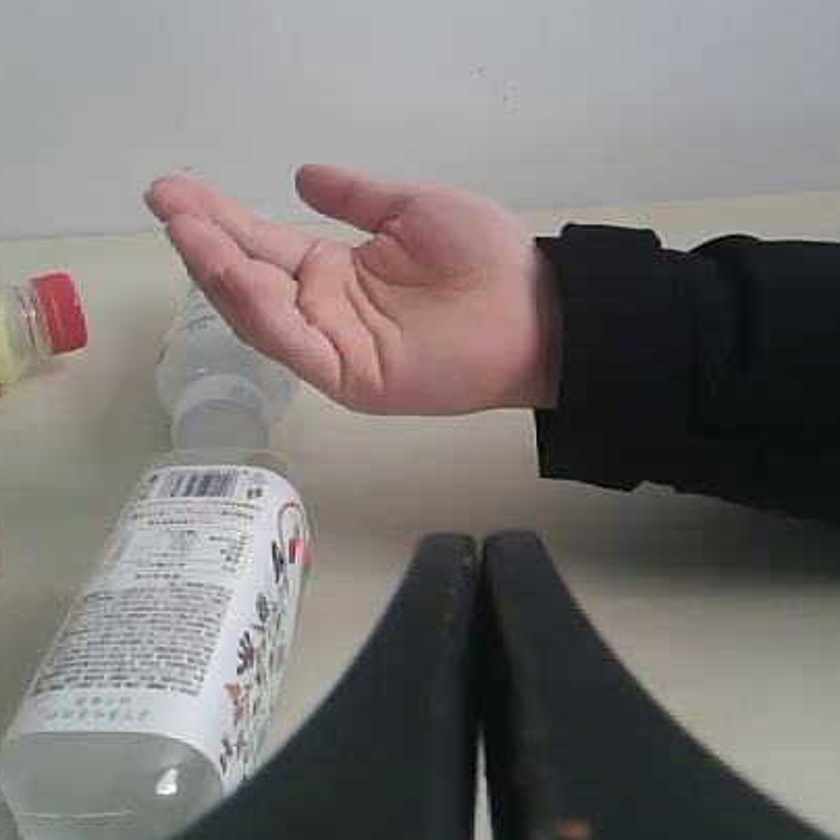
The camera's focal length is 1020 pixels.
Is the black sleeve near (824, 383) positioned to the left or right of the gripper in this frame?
right
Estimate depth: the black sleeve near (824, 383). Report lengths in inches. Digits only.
12.7
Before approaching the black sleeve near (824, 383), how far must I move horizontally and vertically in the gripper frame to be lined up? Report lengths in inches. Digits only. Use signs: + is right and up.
[4.4, -2.2]
